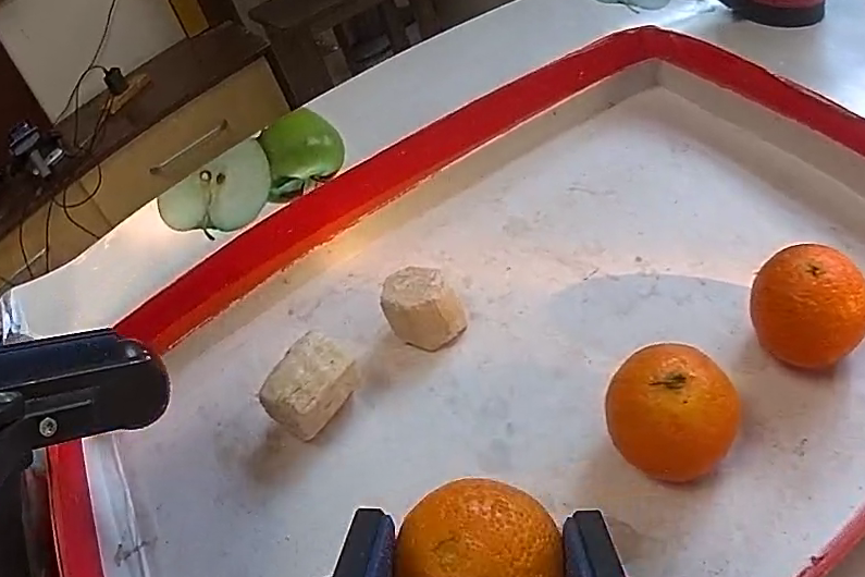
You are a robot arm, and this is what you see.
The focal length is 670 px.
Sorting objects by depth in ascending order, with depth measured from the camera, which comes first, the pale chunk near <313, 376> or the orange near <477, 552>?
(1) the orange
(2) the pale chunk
1
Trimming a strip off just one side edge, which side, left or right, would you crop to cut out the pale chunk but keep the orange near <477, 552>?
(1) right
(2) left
2
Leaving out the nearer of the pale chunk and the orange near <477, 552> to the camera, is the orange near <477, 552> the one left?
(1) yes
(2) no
2
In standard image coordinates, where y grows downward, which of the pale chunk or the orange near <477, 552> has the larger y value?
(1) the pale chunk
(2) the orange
2
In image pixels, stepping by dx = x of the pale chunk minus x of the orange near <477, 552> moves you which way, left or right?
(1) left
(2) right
1
